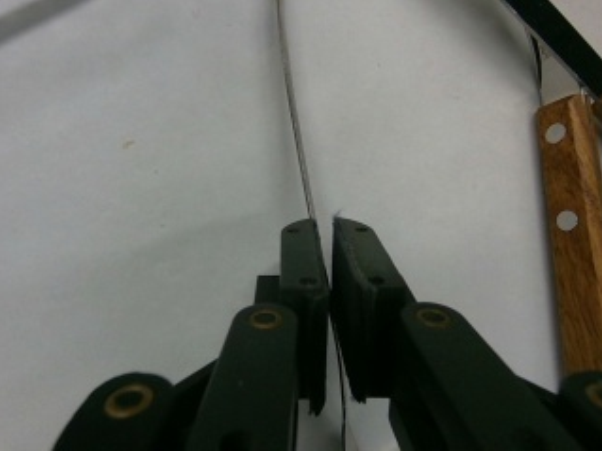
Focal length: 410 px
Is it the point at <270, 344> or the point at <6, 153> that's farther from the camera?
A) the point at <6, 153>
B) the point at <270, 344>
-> A) the point at <6, 153>
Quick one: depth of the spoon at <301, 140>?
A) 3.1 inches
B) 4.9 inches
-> B) 4.9 inches
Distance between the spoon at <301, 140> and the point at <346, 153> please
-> 0.6 inches
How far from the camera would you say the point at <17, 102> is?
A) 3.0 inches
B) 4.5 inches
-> B) 4.5 inches
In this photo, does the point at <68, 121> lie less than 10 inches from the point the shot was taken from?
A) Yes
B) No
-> A) Yes
